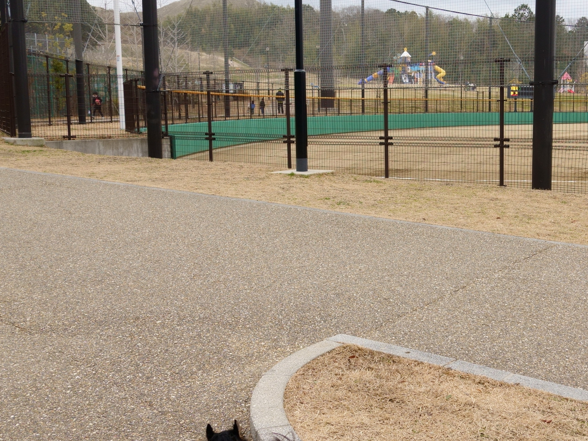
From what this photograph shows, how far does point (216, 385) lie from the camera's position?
4322mm

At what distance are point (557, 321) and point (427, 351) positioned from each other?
118cm

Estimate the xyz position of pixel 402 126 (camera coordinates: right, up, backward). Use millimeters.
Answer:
(4750, 4111, -31484)

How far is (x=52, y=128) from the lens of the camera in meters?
26.3

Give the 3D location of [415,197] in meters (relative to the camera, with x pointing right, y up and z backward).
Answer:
(1.94, 0.37, -11.48)

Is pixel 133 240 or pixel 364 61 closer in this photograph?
pixel 133 240

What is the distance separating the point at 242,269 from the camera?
7021 millimetres

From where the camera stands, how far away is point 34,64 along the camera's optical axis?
2694 centimetres

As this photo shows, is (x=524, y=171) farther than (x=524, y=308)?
Yes

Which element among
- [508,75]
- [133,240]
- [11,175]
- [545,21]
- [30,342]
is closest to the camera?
[30,342]

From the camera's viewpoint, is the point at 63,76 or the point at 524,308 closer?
the point at 524,308

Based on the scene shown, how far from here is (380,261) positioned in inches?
282

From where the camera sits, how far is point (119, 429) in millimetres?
3831

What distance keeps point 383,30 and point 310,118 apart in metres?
4.90

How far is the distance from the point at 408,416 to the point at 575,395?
0.95 metres

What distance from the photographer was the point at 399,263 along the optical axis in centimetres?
708

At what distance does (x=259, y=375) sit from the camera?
441 cm

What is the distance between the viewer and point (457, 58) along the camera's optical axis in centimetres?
2453

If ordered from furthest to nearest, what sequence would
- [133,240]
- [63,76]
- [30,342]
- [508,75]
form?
[508,75], [63,76], [133,240], [30,342]

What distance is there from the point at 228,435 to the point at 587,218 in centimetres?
748

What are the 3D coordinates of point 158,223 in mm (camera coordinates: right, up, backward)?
(-1646, -35, -9345)

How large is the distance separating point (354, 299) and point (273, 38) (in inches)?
974

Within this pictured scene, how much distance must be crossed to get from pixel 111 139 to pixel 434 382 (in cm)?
1934
